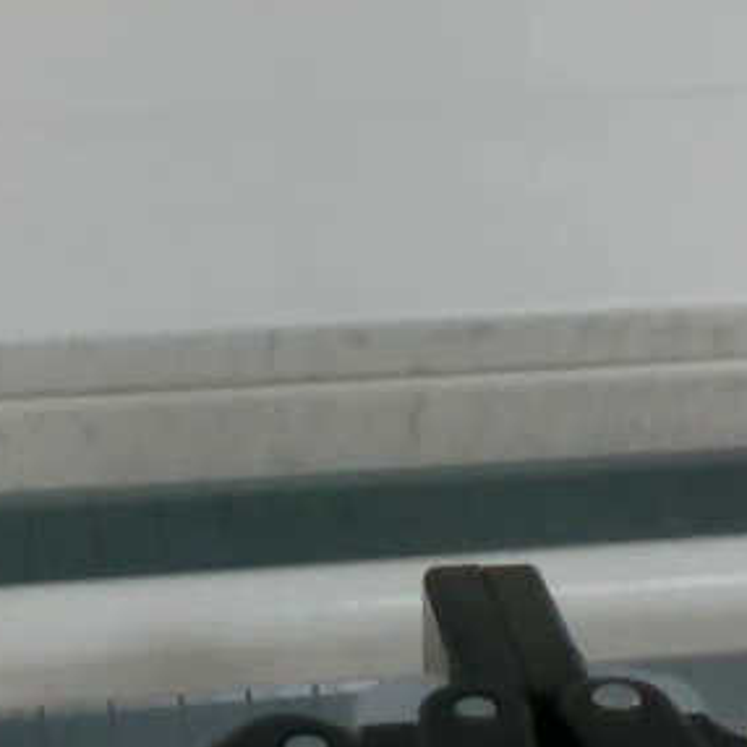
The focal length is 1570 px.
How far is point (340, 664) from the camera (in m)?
0.272
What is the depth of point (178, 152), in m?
0.291
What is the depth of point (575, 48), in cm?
31.4
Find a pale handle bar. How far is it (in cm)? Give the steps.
Location: (53, 635)
Edge pixels: (236, 573), (244, 685)
Apparent span = sqrt((244 - 236)^2 + (685 - 573)^2) = 112 px
Physical span ≈ 2.0 cm
Distance = focal length * physical span / apparent span = 1570 * 2.0 / 112 = 28.0 cm
